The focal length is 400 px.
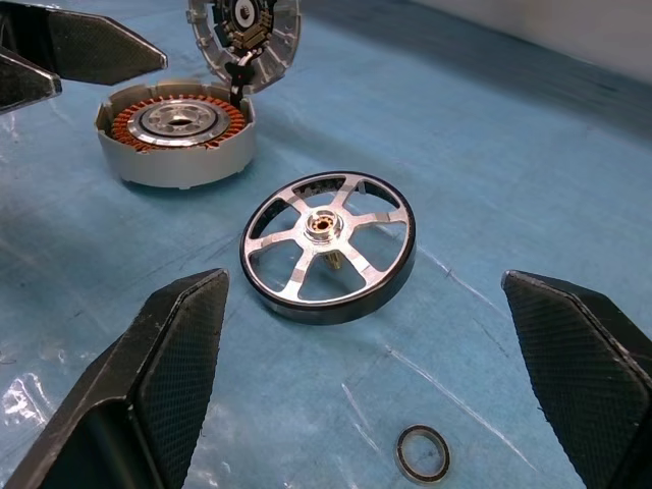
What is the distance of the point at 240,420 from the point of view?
15.1 centimetres

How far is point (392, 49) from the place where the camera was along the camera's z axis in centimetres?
44.2

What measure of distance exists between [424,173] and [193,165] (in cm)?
15.2

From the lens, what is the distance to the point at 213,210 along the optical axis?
0.233m

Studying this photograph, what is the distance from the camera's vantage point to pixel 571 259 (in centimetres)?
23.1

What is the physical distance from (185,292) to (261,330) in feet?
0.338

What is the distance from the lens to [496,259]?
224 millimetres

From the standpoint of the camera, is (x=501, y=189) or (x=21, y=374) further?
(x=501, y=189)

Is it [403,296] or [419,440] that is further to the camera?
[403,296]

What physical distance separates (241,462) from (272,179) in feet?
0.546

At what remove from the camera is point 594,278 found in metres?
0.222

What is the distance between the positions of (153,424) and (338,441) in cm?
10.5

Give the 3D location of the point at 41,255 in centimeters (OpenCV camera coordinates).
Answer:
(-13.9, 0.3, 19.6)

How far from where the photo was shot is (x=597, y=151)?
331 millimetres

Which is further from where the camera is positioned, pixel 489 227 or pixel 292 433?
pixel 489 227

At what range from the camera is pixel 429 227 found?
0.238 metres

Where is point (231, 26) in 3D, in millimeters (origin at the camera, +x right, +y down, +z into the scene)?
(-56, -139, 248)
